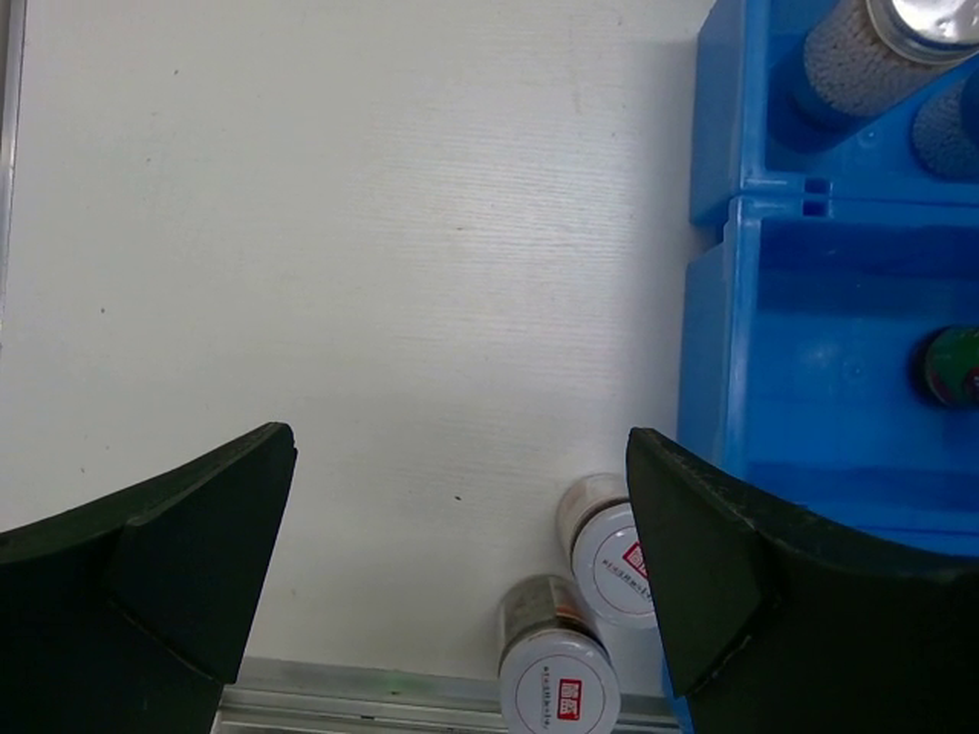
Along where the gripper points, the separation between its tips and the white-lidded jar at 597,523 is 5 cm.
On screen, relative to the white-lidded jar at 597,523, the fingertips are higher.
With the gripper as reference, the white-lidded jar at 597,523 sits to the right.
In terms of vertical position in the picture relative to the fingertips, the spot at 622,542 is further down.
